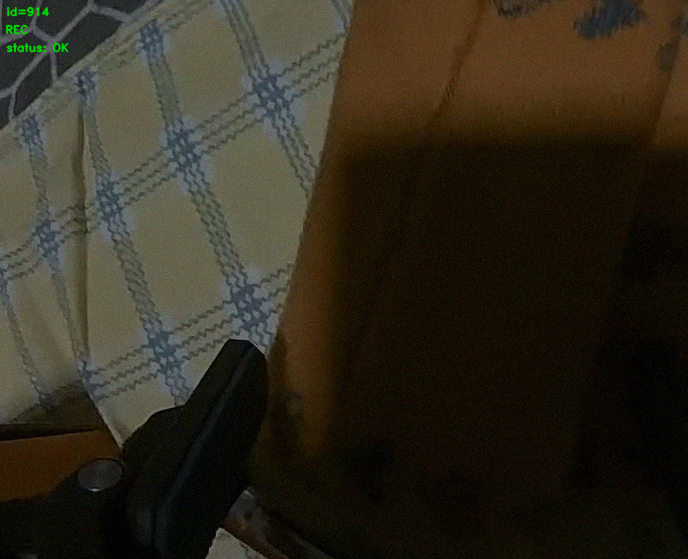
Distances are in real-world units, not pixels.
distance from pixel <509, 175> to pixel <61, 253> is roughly 0.14 metres
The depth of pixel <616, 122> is 0.10 metres.
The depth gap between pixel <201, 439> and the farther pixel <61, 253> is 0.08 metres.
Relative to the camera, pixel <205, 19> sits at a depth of 0.17 metres.
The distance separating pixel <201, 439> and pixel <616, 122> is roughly 0.09 metres.
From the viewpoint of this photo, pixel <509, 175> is 0.11 metres away.
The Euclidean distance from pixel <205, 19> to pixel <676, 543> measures 0.19 metres.
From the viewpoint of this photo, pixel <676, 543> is 0.12 metres away.
